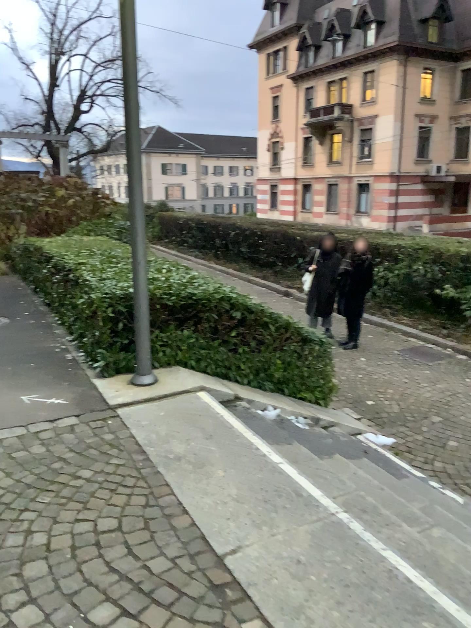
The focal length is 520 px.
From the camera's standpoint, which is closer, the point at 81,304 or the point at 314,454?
the point at 314,454

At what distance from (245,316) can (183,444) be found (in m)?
1.83

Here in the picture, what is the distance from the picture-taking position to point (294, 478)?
2818 millimetres

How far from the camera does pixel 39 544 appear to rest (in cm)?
230

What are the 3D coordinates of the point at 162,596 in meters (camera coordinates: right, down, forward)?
(-0.28, 1.13, 2.03)

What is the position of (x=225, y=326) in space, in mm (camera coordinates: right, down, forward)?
(-81, 177, 4812)

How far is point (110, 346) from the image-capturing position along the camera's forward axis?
448cm

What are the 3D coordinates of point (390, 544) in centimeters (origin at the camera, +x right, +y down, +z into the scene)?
(70, 106, 234)

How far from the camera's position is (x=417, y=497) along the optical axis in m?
3.34

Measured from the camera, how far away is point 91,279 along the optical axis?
4.68 metres

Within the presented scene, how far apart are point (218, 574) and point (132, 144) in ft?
9.06

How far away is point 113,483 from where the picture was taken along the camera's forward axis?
2.77 meters

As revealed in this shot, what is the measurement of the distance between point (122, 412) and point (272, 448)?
110cm

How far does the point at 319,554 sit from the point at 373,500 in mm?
708

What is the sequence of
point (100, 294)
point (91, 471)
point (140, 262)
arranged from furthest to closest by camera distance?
point (100, 294)
point (140, 262)
point (91, 471)

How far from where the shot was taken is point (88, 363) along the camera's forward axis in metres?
4.42

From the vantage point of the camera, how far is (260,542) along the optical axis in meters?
2.35

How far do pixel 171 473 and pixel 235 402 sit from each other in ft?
4.29

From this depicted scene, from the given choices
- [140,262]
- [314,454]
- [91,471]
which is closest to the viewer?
[91,471]

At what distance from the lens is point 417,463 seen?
4.56m

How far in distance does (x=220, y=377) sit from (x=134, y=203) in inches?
67.5

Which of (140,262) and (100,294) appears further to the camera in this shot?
(100,294)
